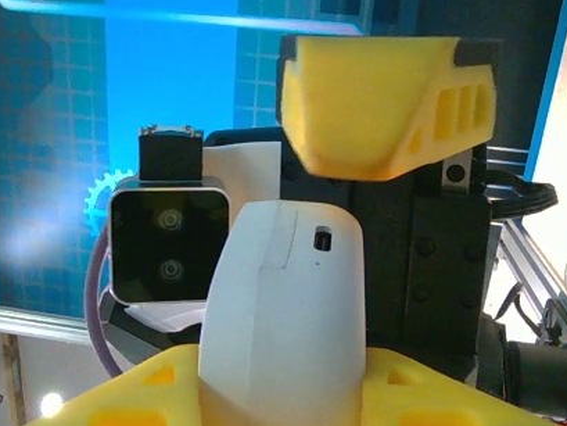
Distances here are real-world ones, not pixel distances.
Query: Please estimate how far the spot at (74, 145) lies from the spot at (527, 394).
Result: They're about 27.2 inches apart.
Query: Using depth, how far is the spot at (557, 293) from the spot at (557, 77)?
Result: approx 10.0 inches
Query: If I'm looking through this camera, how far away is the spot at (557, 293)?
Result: Close to 22.6 inches.
